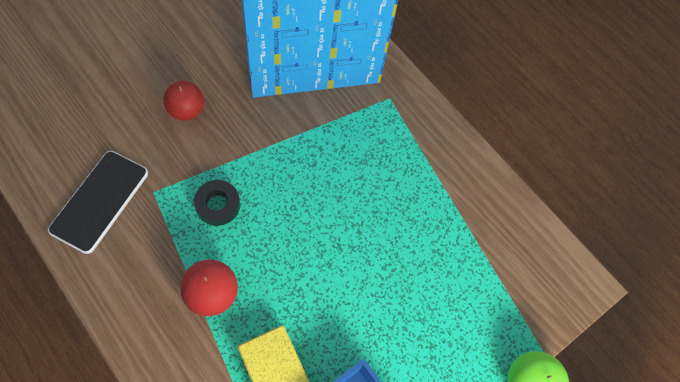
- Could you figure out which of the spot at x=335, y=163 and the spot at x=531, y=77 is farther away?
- The spot at x=531, y=77
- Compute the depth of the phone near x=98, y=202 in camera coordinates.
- 94.2 centimetres
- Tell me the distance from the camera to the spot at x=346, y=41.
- 95.0 centimetres
